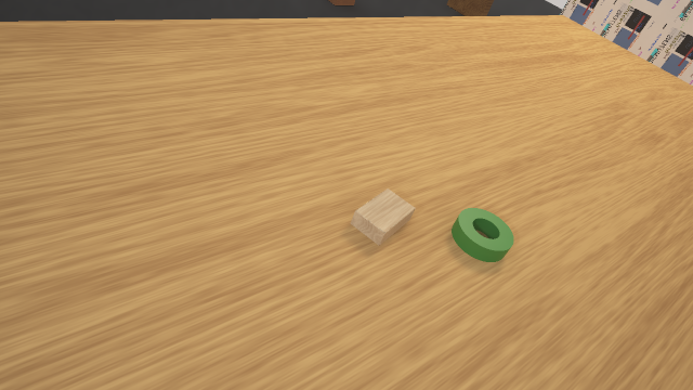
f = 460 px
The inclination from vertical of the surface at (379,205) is 90 deg.
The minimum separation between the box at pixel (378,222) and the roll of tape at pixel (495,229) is 5.1cm.
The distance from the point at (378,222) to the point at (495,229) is 14.7cm.
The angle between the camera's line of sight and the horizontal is 39 deg.
